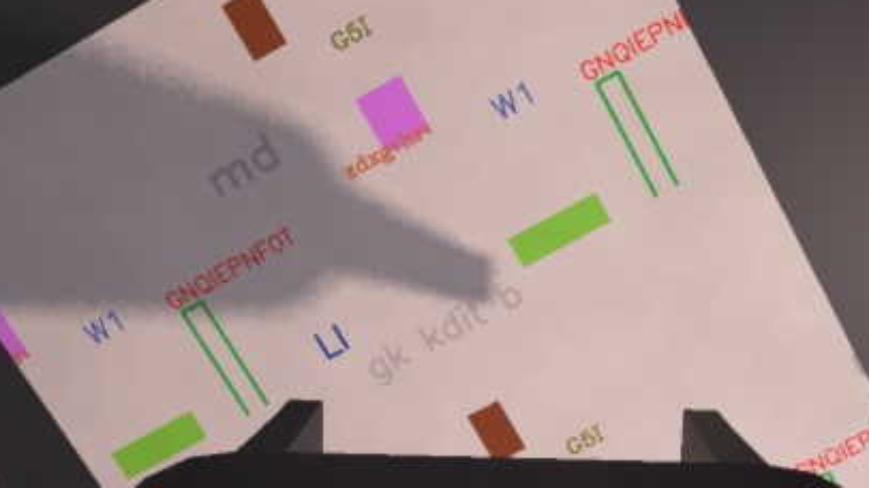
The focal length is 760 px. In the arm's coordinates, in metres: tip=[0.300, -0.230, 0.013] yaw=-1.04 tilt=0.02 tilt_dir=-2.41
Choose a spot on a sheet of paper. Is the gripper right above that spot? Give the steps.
Sheet of paper: at (416, 197)
Going straight down, the gripper lands at: (503, 330)
Offset right in the image ≈ -0.025 m
Offset up in the image ≈ 0.038 m
Image right, in the arm's axes = (cos(yaw), sin(yaw)) = (cos(-1.04), sin(-1.04)) = (0.506, -0.862)
Image up, in the arm's axes = (-sin(yaw), cos(yaw)) = (0.862, 0.506)
Move = offset right * image right + offset up * image up = -0.025 * (0.506, -0.862) + 0.038 * (0.862, 0.506) = (0.020, 0.041) m
Goal = tip + move = (0.300, -0.230) + (0.020, 0.041) = (0.320, -0.189) m
Length of the move = sqrt(0.020^2 + 0.041^2) = 0.046 m
Lined up (within 0.02 m)? 0.046 >= 0.02, so no
